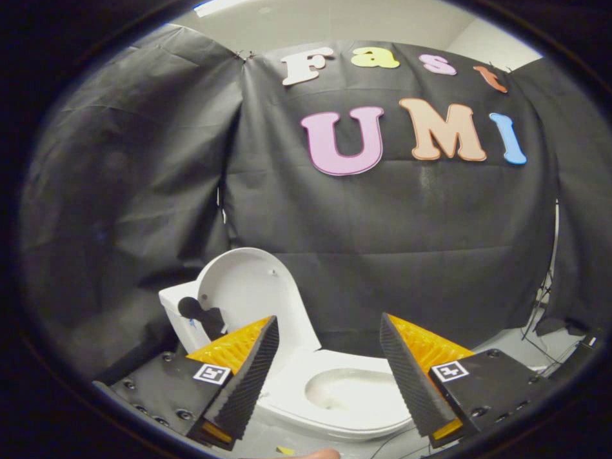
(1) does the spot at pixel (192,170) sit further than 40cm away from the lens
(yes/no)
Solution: Yes
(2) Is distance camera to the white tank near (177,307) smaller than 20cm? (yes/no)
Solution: No
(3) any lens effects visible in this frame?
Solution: Yes, fisheye distortion with dark rounded edges
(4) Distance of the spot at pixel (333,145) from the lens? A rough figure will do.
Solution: About 71cm
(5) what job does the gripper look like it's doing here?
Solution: Probably opening or closing a toilet lid
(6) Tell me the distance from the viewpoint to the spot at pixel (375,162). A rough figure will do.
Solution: About 67cm
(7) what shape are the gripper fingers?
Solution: They're wedge-shaped, tapering to a point at the far end.
